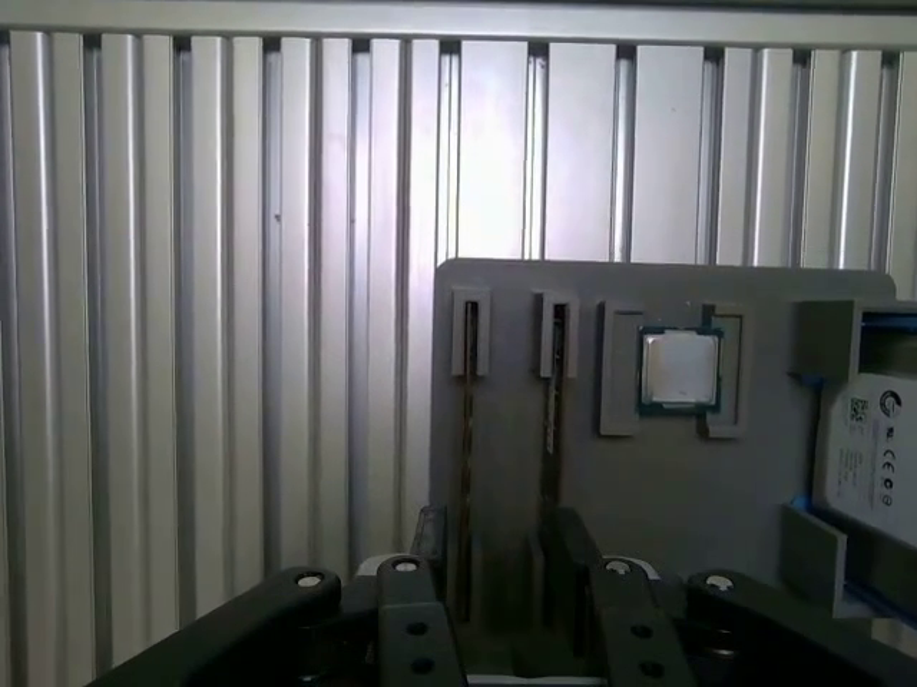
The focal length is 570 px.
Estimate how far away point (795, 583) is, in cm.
24.3
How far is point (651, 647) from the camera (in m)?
0.083
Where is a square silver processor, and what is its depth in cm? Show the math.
Pixel: (679, 371)
Endpoints: (678, 405), (681, 329)
Apparent span = √((681 - 678)² + (405 - 329)²) = 76 px
True span ≈ 3.2 cm
Depth = focal length × true span / apparent span = 570 × 3.2 / 76 = 24.0 cm
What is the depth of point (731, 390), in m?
0.241
